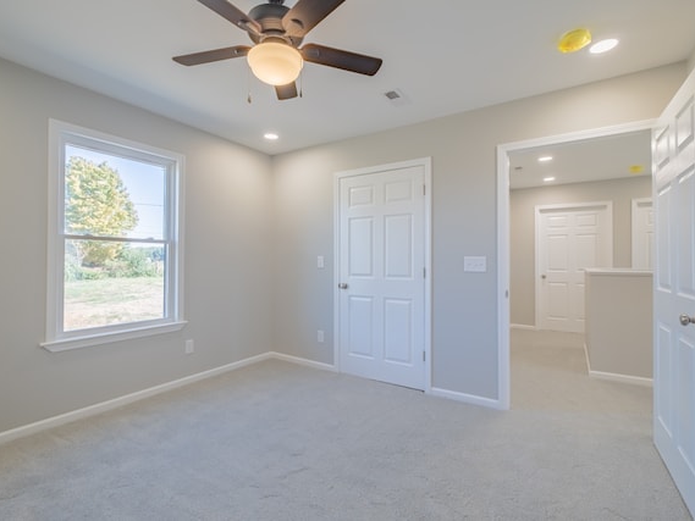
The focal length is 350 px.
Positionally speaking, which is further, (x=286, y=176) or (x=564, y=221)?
(x=564, y=221)

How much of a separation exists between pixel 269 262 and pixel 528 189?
4706 millimetres

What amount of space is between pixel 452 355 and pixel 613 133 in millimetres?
2076

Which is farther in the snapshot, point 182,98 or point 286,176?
point 286,176

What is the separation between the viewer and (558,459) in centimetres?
214

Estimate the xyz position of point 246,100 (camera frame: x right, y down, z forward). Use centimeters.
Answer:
(-83, -131, 290)

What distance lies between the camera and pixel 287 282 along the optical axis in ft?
14.0

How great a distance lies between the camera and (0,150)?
7.61 feet

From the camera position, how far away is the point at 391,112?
123 inches

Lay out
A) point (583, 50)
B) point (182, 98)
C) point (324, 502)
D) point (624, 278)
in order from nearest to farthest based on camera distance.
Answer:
point (324, 502), point (583, 50), point (182, 98), point (624, 278)

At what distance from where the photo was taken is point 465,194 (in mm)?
3094

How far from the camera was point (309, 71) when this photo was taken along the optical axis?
2.44m

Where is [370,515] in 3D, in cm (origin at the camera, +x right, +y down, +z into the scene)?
(11, 121, 168)

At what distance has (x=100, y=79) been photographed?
8.43 ft

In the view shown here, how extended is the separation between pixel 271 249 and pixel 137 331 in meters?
1.75

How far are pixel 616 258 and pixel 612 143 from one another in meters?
2.53

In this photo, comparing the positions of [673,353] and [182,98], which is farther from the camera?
[182,98]

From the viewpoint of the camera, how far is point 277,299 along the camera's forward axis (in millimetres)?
4338

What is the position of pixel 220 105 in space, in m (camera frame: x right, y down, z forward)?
(-1.07, -1.30, 2.98)

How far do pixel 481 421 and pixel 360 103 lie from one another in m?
2.68

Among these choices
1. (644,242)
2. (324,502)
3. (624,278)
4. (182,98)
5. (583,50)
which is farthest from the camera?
(644,242)

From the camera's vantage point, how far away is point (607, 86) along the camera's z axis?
99.2 inches

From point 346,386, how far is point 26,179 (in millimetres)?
2975
